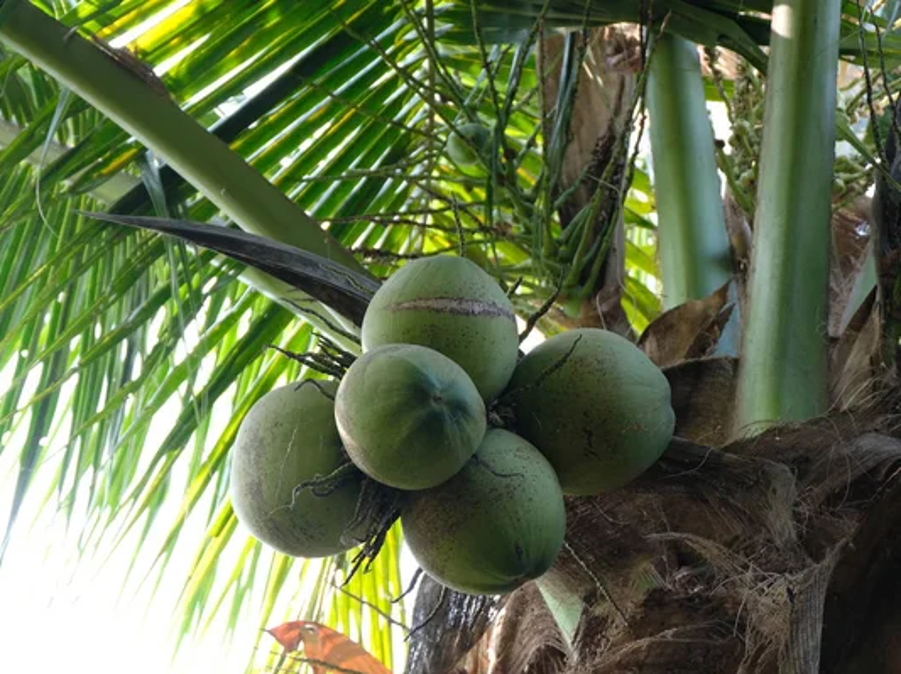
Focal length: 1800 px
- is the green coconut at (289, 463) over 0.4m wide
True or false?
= false
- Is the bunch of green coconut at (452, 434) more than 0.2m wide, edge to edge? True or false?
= true
